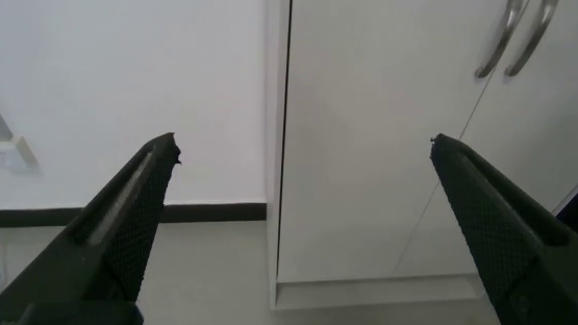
How far off is the spot at pixel column 135, row 68 from whoever took this picture? In centimetres, please.
61.0
Looking at this photo, is the spot at pixel column 147, row 40 farther from the camera than the spot at pixel column 428, row 288? Yes or no?
no
How far is the spot at pixel column 399, row 135 from me, looking through this camera? In centimetres, please.
43.6
Tell me how far into the scene the spot at pixel column 479, row 296 sits, measured from the camera. In centimetres, please.
83.1
Say the depth of the spot at pixel column 403, row 121. In centimetres, please.
42.1
If I drew a straight line from the spot at pixel column 479, row 296 to the spot at pixel column 403, row 121, how long would it be? In centimetres, please.
63.8
depth from camera for the spot at pixel column 409, row 290
In centimetres, please.
81.7
